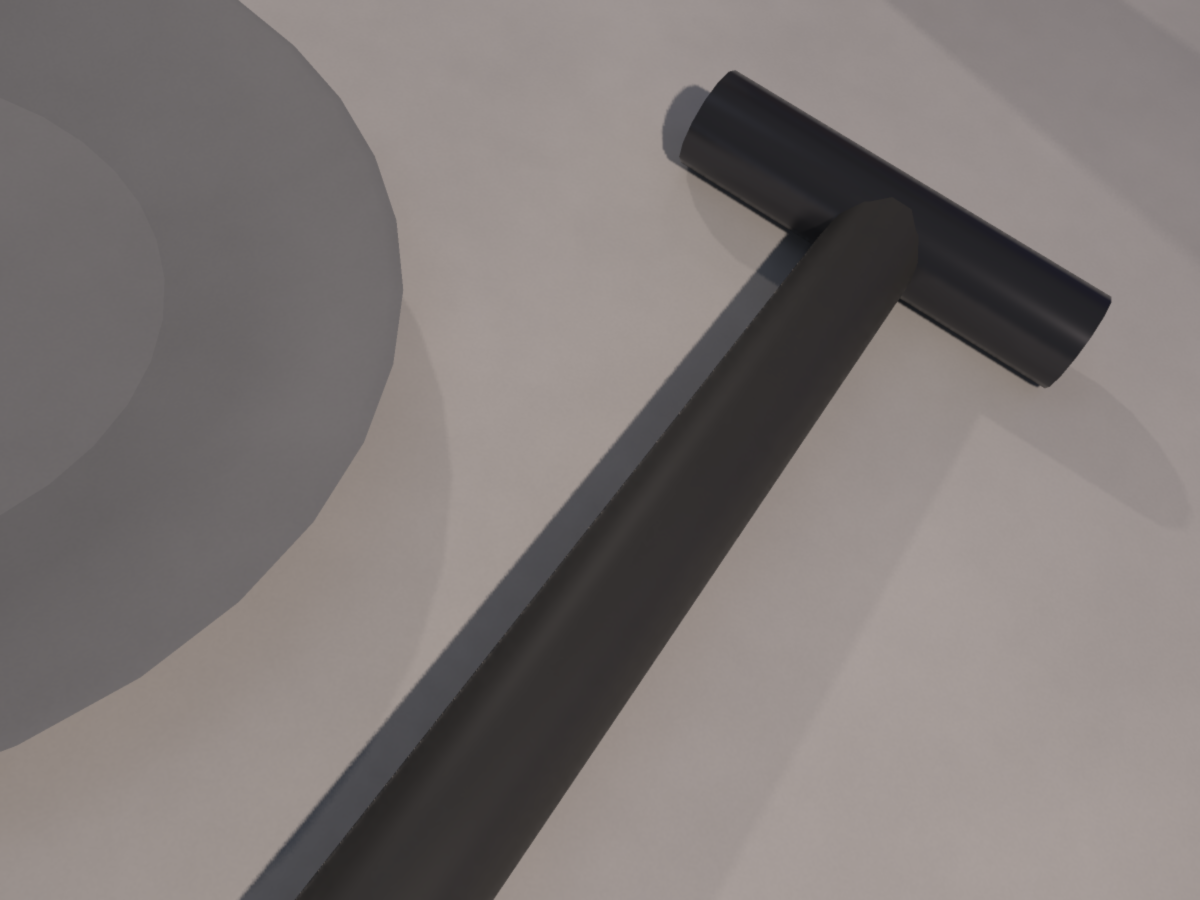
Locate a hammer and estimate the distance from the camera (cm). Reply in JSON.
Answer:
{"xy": [700, 485], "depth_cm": 22.8}

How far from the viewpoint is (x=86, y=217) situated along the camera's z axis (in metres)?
0.256

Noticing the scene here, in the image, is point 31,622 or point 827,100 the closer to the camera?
point 31,622

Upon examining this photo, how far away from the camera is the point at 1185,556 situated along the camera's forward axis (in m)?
0.282

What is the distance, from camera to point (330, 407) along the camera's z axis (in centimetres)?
22.7

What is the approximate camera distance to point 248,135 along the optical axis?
268 mm

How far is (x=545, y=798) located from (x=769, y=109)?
7.21 inches

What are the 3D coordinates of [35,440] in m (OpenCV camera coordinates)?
(-0.107, -0.002, 0.224)

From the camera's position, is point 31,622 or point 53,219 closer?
point 31,622

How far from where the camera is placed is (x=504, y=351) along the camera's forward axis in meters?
0.268

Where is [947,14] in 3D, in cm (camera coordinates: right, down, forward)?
(11.4, -14.3, 39.0)

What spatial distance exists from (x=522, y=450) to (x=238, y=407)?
0.059 metres

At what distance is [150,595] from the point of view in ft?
0.653

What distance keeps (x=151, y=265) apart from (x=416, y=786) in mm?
133

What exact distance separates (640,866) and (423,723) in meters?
0.046

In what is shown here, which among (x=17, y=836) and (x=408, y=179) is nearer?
(x=17, y=836)

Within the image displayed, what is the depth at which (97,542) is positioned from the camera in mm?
209

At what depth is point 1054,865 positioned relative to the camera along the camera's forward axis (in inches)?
9.02
